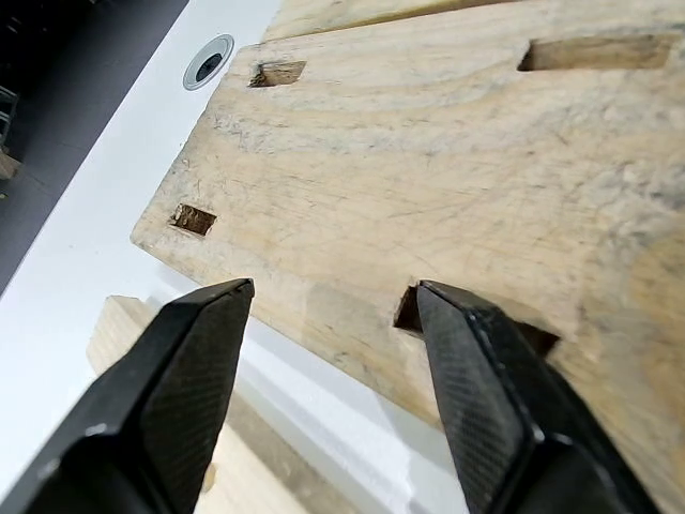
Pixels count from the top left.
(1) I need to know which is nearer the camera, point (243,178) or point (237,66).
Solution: Looking at point (243,178) and point (237,66), the camera sits closer to point (243,178).
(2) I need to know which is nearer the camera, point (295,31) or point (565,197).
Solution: Looking at point (295,31) and point (565,197), the camera sits closer to point (565,197).
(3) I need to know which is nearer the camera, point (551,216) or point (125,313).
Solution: Looking at point (551,216) and point (125,313), the camera sits closer to point (551,216).
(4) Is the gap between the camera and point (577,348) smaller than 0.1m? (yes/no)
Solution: Yes
